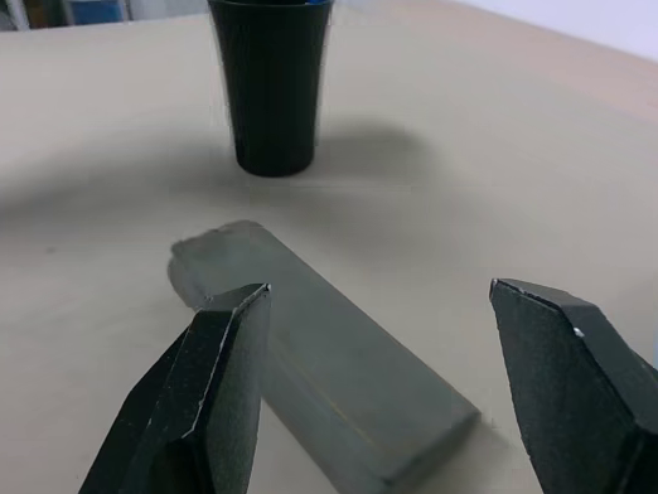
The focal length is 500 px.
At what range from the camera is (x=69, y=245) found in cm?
27.4

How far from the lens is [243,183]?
0.329m

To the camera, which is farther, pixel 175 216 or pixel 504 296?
pixel 175 216

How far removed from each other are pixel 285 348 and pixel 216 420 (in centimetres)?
12.0

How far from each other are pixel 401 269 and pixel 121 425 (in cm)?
21.6

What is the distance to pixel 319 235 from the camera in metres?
0.290

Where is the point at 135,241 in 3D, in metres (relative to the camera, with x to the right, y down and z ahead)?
(-0.109, -0.003, 0.279)

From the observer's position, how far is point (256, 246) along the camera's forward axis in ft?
0.757

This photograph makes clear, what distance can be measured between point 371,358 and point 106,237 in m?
0.177

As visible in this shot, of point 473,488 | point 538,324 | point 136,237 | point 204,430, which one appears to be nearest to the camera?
point 204,430

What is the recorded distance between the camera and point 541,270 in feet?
0.898

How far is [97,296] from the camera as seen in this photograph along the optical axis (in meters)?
0.245

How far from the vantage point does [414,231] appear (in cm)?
29.8

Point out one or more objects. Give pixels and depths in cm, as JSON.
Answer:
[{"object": "cup", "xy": [270, 74], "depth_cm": 28.4}]

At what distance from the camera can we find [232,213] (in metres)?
0.303

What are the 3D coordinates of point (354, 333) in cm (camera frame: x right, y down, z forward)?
(1.0, 3.4, 19.4)

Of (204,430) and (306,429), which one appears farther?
(306,429)

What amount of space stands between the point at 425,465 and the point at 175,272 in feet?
0.433
